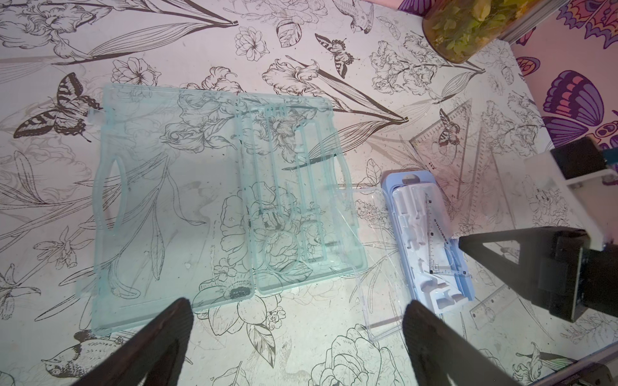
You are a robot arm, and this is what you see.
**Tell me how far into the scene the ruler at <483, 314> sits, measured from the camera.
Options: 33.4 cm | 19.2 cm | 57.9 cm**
33.4 cm

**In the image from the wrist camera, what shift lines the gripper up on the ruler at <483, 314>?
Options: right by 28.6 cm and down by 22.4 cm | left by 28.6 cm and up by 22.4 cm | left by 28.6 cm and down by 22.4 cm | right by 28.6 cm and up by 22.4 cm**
right by 28.6 cm and down by 22.4 cm

